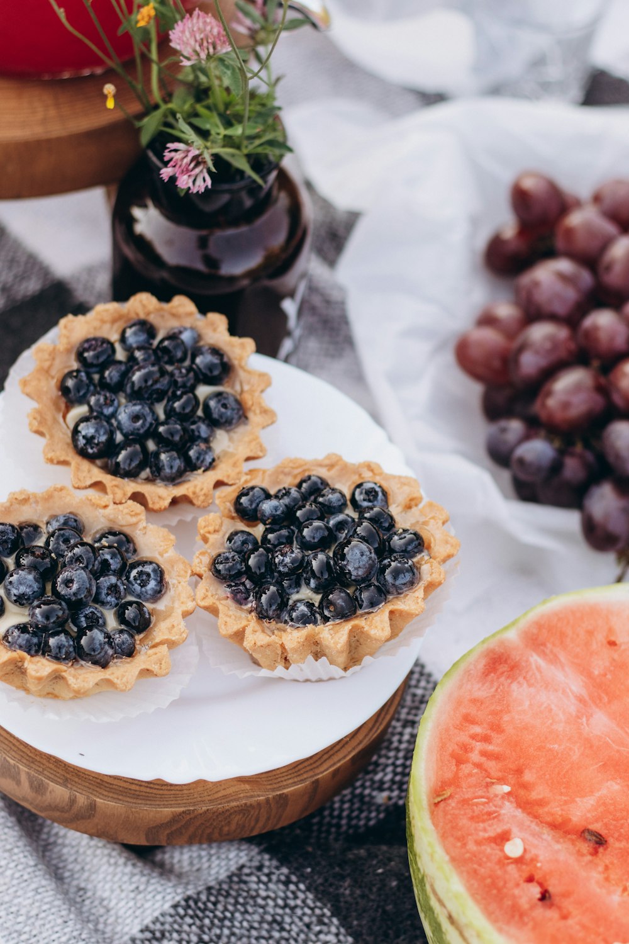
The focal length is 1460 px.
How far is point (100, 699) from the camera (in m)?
0.45
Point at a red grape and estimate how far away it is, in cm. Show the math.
Position in the image: (555, 290)
Opposite edges: (516, 294), (594, 286)
Apparent size = sqrt((594 - 516)^2 + (294 - 286)^2) = 78 px
Actual size ≈ 3.0 cm
Distance from the camera = focal length * actual size / apparent size = 1460 * 3.0 / 78 = 56.2 cm
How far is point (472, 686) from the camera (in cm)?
45.1
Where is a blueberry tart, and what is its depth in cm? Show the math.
Position in the image: (319, 560)
Opposite edges: (198, 586), (451, 535)
Apparent size = sqrt((451 - 198)^2 + (586 - 535)^2) = 258 px
Actual size ≈ 8.0 cm
Distance from the camera = focal length * actual size / apparent size = 1460 * 8.0 / 258 = 45.3 cm
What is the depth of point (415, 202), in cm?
62.3
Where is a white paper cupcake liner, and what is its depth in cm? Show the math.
Position in the image: (316, 668)
Opposite edges: (209, 662), (436, 620)
Apparent size = sqrt((436 - 209)^2 + (662 - 620)^2) = 231 px
Actual size ≈ 7.4 cm
Distance from the camera = focal length * actual size / apparent size = 1460 * 7.4 / 231 = 46.8 cm
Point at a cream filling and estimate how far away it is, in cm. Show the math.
Position in the image: (201, 394)
Opposite edges: (65, 415), (239, 396)
Apparent size = sqrt((239 - 65)^2 + (415 - 396)^2) = 175 px
Actual size ≈ 5.9 cm
Distance from the camera = focal length * actual size / apparent size = 1460 * 5.9 / 175 = 49.2 cm
